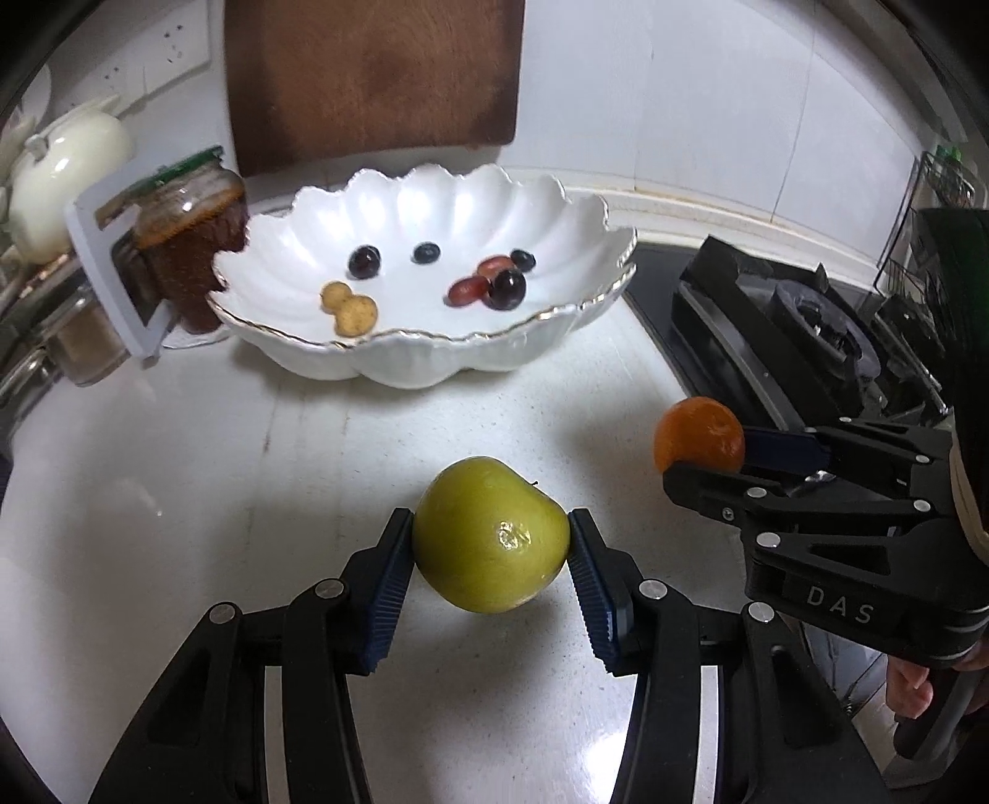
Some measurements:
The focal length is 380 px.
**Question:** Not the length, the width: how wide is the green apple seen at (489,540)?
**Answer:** 42 millimetres

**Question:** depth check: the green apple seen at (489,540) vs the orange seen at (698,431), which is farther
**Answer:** the orange

